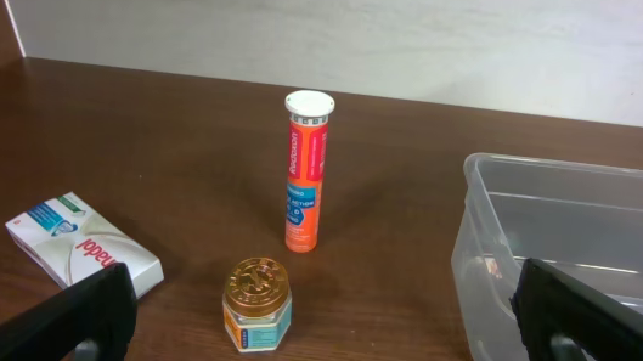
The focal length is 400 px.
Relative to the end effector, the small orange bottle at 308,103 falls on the left.
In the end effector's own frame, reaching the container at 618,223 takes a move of 23.5 centimetres right, 12.7 centimetres down and 18.7 centimetres forward.
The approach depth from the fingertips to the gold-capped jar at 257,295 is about 10.0 centimetres.
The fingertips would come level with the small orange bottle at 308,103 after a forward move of 19.0 centimetres.
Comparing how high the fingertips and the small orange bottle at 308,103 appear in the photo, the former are lower.
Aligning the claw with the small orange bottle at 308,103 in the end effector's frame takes 1.5 centimetres left and 2.5 centimetres down.
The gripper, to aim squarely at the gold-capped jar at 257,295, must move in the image down.
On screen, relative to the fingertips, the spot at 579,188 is higher.
